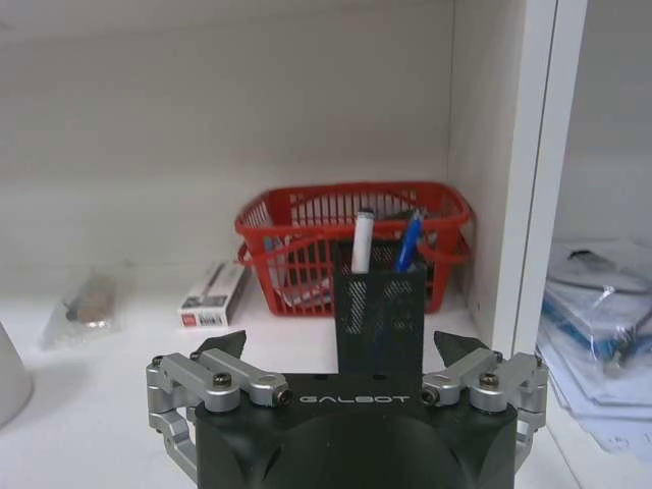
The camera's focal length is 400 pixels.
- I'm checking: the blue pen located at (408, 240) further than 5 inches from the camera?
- yes
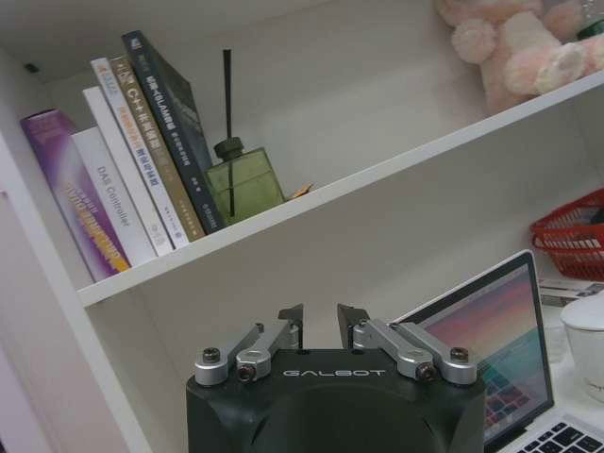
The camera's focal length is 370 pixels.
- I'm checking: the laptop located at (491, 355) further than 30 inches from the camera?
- no
